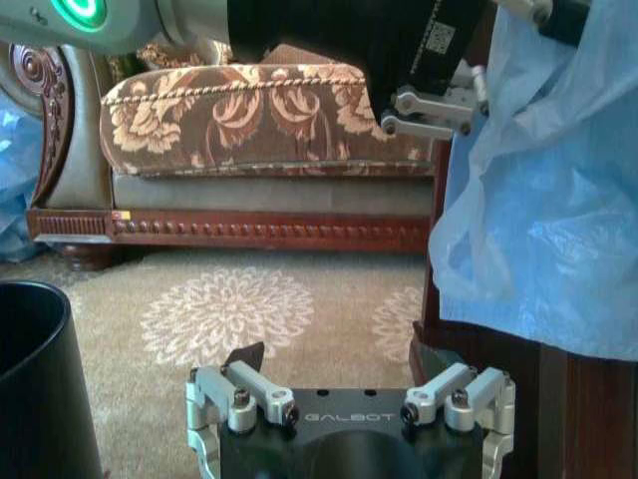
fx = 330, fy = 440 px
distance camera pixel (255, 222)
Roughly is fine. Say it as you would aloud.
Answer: Thirty-eight inches.
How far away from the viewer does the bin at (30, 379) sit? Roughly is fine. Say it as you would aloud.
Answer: Ten inches.
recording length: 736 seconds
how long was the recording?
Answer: 736 seconds
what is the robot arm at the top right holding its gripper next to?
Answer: its gripper is next to a light blue plastic bag.
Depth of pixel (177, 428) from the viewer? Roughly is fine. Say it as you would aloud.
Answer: Twenty-two inches.
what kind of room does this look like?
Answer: a living room
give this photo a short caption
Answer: robot grippers in front of an ornate floral sofa
